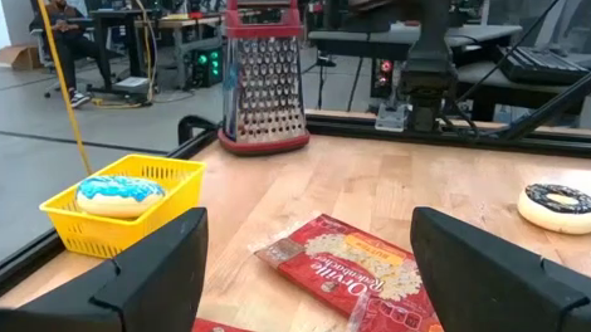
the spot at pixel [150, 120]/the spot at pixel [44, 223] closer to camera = The spot at pixel [44, 223].
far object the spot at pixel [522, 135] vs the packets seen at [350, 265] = The spot at pixel [522, 135].
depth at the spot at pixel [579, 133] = 74 cm.
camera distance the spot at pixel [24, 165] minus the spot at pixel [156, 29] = -146 cm.
